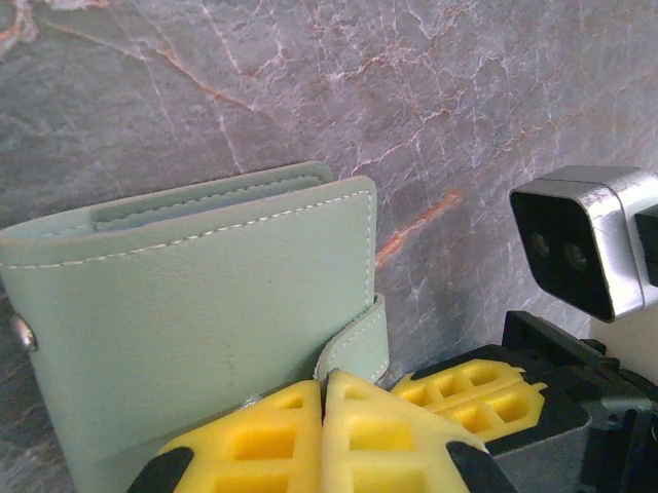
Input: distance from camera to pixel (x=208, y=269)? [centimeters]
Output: 7.4 centimetres.
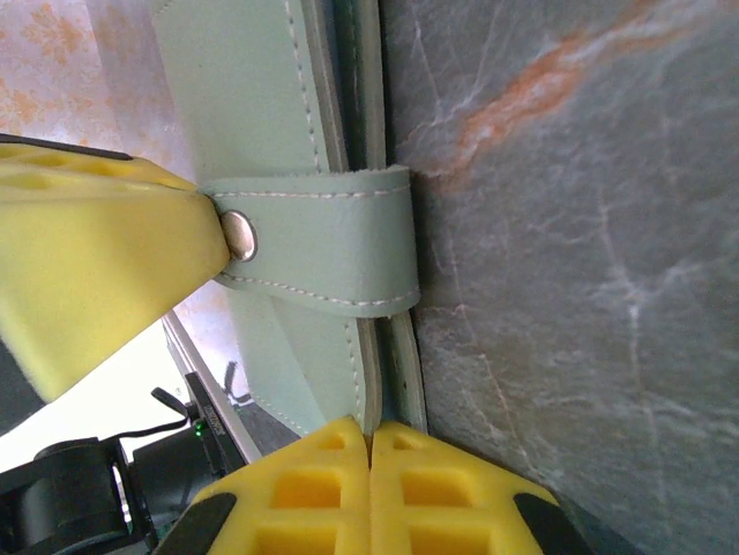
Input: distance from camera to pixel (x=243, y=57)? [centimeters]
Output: 7.4 centimetres.
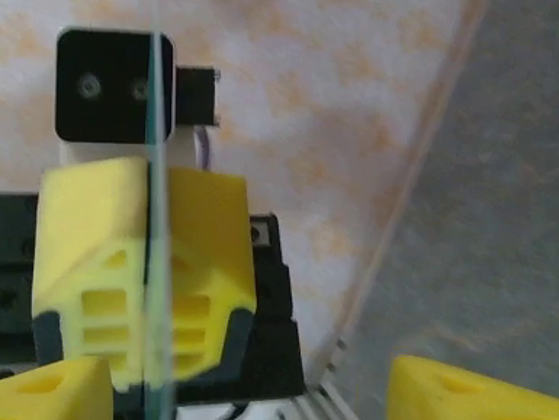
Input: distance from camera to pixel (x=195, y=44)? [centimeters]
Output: 64.4 centimetres.
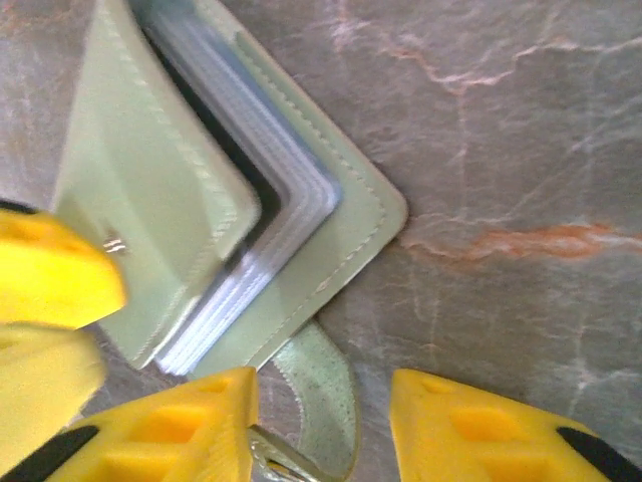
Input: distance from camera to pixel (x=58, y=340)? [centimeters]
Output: 8.0 centimetres.
